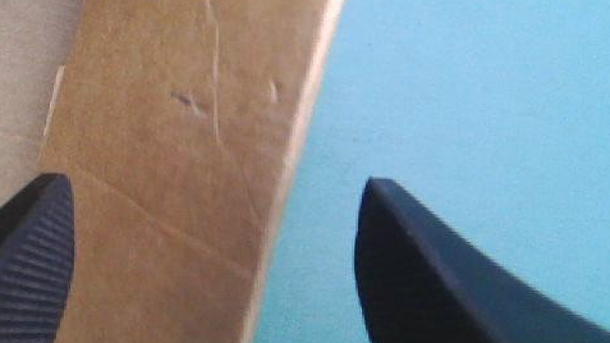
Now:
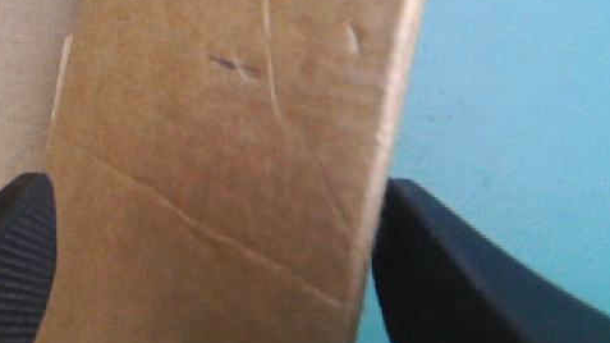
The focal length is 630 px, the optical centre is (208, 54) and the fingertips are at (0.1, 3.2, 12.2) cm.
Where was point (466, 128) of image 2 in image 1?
[381, 149]
